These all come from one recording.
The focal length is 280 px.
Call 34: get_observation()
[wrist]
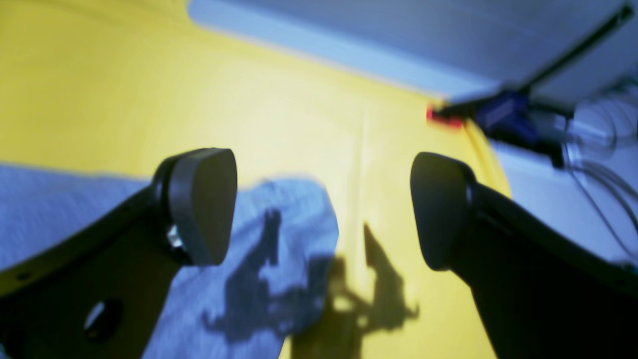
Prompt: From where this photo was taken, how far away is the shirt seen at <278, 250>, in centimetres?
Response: 28.4

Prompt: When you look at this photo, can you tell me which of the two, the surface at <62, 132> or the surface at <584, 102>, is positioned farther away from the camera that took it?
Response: surface at <584, 102>

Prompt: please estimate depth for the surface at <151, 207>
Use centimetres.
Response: 6.9

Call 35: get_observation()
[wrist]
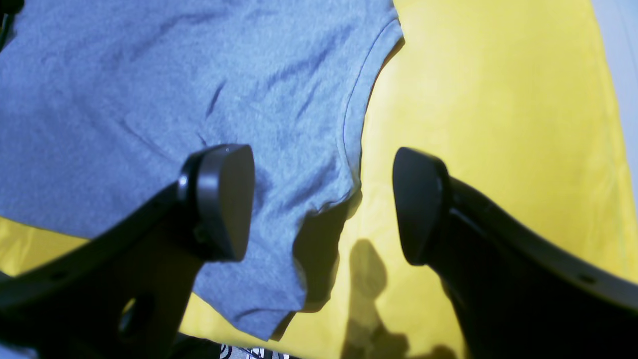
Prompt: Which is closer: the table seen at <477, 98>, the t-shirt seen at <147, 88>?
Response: table

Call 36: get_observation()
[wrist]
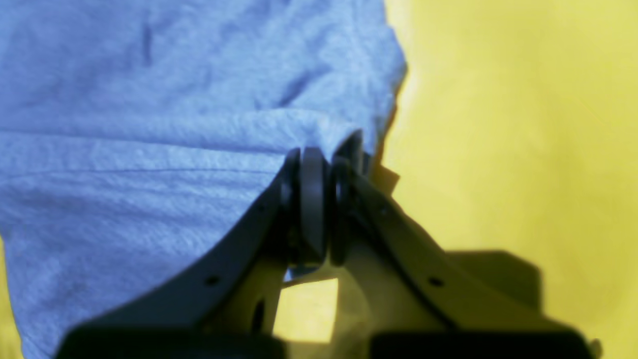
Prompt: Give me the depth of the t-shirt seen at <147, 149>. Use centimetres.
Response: 17.4

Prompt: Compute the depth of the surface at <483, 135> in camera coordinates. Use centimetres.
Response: 15.4

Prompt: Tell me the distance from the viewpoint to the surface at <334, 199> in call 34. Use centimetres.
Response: 32.5

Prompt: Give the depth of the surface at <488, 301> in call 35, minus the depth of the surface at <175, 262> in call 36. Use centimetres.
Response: -9.5

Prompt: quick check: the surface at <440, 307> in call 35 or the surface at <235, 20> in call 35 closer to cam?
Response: surface at <440, 307> in call 35

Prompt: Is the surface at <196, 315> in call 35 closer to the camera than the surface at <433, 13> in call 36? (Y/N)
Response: N.

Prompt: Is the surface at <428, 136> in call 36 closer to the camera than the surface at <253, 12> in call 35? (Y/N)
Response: Y.

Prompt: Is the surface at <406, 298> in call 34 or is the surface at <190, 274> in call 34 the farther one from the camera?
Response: surface at <406, 298> in call 34

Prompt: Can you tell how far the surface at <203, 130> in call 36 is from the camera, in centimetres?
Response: 17.1

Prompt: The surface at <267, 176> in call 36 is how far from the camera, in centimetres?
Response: 15.5

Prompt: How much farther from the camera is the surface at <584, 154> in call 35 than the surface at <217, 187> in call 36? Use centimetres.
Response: 6.6

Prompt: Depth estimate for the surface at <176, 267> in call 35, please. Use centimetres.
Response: 7.5

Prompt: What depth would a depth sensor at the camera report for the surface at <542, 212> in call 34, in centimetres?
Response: 39.2

